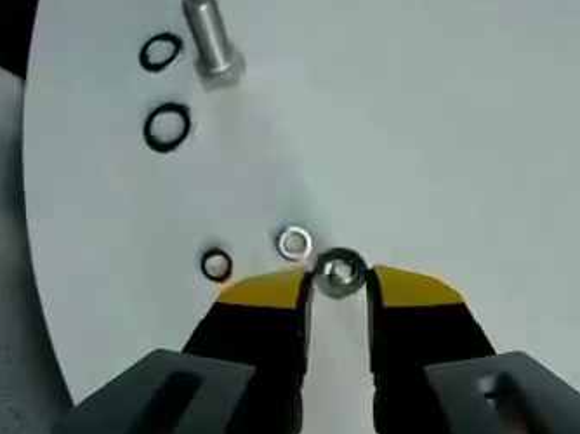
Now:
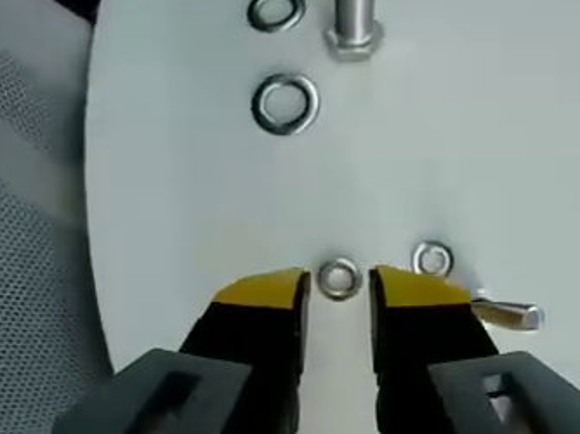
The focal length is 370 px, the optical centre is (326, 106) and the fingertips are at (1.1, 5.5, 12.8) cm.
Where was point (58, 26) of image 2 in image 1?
out of view
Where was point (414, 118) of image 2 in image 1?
[273, 127]
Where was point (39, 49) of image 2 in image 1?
out of view
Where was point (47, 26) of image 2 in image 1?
out of view
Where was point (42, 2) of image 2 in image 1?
out of view
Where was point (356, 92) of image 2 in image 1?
[225, 111]
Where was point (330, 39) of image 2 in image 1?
[201, 70]
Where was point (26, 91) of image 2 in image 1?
out of view
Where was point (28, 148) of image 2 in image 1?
out of view
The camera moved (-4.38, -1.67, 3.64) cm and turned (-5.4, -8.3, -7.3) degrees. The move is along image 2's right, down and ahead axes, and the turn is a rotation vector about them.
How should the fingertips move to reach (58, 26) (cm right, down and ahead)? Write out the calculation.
Same point in image 1: out of view, so can't triangulate
Estimated depth ≈ 20.4 cm
Right of the camera ≈ -18.8 cm
Down from the camera ≈ -5.6 cm
Offset = (right, down, depth) - fingertips = (-18.8, -5.6, 20.4) - (1.1, 5.5, 12.8) = (-19.9, -11.1, 7.6) cm
Between the fingers? no
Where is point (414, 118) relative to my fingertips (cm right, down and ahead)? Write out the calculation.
Same point in image 1: (273, 127)
Lens distortion: small
Without the rotation = (273, 127) rotated by (5.4, 8.3, 7.3) degrees = (327, 89)
Parallax in x = 327 - 414 = -87 px
Pixels from centre = 327 - 326 = 1 px
Depth = (focal length · move right - pixels from centre · move ahead) / parallax = (370 · (-4.38) - 1 · 3.64) / (-87) = (-1620.6 - 3.64) / (-87) = -1624.24 / (-87) = 18.7 cm
Right of the camera = (x - centre x) · depth / focal length = (414 - 326) · 18.7 / 370 = 4.4 cm
Down from the camera = (y - centre y) · depth / focal length = (118 - 106) · 18.7 / 370 = 0.6 cm
Offset = (right, down, depth) - fingertips = (4.4, 0.6, 18.7) - (1.1, 5.5, 12.8) = (3.3, -4.9, 5.9) cm
Between the fingers? no
